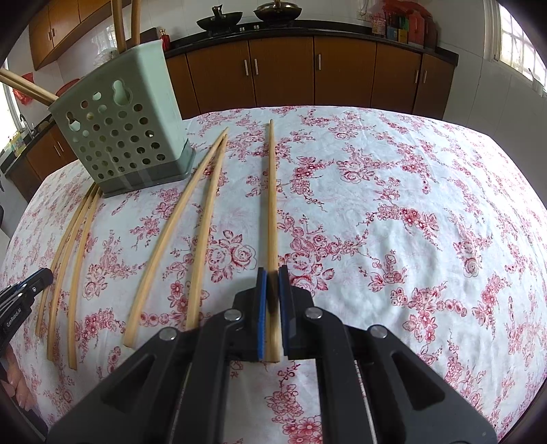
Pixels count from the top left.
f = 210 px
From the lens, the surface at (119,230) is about 168 mm away.
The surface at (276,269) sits 133 mm from the camera.
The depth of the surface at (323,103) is 1223 mm.
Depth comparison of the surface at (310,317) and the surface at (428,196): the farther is the surface at (428,196).
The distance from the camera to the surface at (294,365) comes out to 97 mm.
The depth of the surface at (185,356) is 64 mm.
